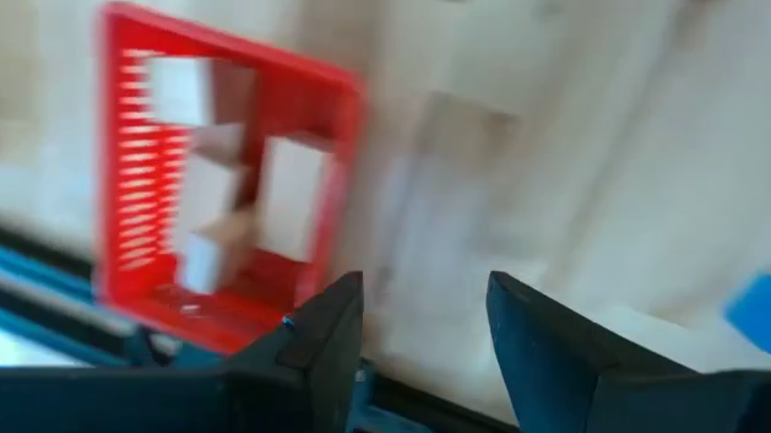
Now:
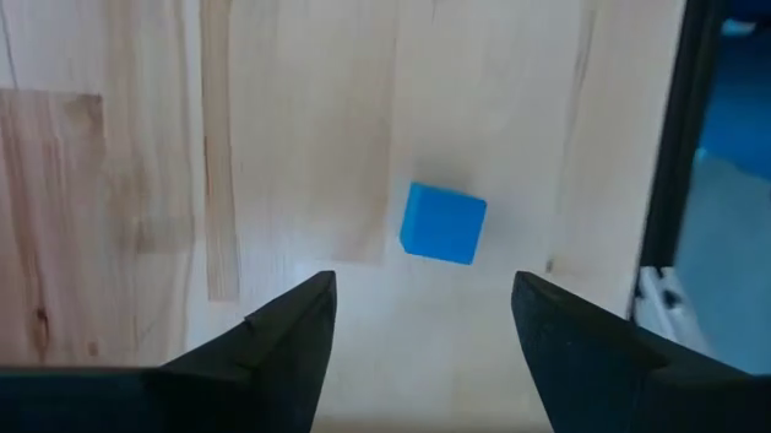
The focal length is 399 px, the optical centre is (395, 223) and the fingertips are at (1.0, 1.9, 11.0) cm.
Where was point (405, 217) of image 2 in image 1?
[735, 305]
